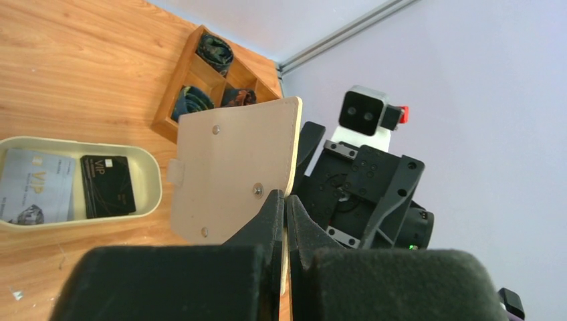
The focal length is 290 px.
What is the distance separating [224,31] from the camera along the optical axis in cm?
71.0

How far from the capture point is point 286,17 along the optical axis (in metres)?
0.718

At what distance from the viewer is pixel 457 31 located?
0.681m

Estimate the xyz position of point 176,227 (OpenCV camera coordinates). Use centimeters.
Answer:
(-8.3, 4.7, 21.4)

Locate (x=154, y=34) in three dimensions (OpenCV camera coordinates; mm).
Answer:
(-259, -249, 551)

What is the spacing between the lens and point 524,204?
2.012ft

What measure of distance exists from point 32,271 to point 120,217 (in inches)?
4.00

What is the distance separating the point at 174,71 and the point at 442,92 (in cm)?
61.7

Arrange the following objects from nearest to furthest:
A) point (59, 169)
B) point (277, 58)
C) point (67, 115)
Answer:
point (59, 169), point (67, 115), point (277, 58)

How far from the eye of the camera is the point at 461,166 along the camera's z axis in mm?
681

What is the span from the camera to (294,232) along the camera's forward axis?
9.2cm

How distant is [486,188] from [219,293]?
0.774 m

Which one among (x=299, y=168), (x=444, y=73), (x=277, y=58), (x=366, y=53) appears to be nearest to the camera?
(x=299, y=168)

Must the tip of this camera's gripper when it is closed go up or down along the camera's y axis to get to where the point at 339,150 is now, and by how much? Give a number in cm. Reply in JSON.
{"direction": "up", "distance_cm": 3.2}

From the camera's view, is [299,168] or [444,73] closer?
[299,168]

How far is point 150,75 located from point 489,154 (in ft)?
2.400

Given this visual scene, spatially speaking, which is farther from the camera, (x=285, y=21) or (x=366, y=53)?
(x=366, y=53)

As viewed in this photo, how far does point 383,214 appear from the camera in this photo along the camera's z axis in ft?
0.678

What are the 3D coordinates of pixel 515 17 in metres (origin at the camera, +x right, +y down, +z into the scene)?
(0.495, -0.319, 0.621)

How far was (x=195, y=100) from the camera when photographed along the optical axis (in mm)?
527

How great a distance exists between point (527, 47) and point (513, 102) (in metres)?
0.117

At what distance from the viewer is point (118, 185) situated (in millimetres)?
412

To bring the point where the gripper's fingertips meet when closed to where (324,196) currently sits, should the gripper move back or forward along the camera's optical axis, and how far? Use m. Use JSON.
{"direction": "forward", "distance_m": 0.124}

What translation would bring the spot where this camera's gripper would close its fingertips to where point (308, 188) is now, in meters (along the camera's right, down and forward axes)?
(0.020, 0.005, 0.131)

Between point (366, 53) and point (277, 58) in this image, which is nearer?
point (366, 53)

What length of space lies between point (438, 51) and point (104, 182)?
2.490 ft

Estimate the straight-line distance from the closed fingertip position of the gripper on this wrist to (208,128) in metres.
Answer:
0.086
